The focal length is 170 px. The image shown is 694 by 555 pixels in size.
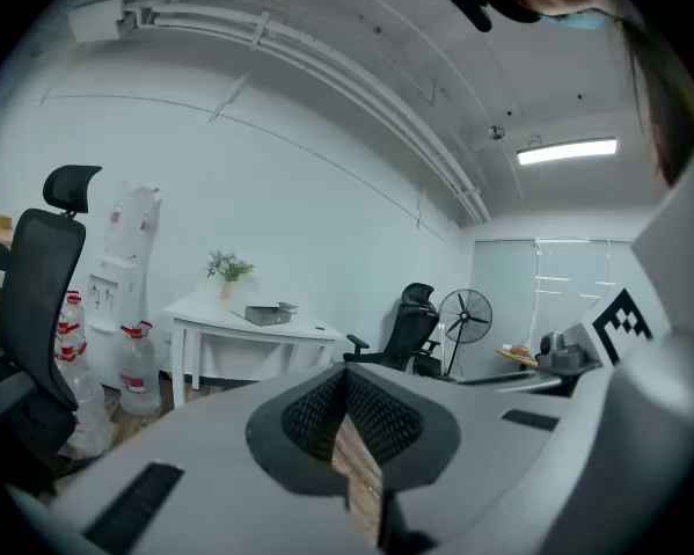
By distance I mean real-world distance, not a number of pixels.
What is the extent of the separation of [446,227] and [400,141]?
1630 mm

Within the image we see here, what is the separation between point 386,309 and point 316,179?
163.1 cm

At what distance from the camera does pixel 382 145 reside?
1.946 m

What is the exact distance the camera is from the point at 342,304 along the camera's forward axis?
68.18 inches

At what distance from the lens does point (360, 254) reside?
1816mm

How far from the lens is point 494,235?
8.448ft

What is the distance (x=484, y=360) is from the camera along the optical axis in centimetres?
220.4

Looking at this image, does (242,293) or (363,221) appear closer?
(242,293)

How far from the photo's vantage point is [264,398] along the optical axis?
6.2 cm

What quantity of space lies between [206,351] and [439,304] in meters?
3.153

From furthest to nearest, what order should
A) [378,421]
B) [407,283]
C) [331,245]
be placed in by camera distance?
[407,283]
[331,245]
[378,421]

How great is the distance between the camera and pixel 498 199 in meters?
2.589

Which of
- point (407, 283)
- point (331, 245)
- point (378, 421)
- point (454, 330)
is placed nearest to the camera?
point (378, 421)

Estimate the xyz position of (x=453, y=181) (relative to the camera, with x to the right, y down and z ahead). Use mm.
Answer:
(1515, -1360, 2070)

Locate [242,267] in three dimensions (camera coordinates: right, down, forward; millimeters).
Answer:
(-715, -70, 1094)

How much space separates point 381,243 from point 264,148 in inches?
60.11

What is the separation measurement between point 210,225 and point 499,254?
3898mm

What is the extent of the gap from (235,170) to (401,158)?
212.7 cm

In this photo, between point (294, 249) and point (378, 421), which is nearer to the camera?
point (378, 421)

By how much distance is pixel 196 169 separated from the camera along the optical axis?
968 millimetres

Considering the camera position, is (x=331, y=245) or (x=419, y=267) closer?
(x=331, y=245)

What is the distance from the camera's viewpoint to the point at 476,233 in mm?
2843

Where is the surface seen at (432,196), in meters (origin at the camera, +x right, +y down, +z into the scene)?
(1.406, -1.326, 2.544)
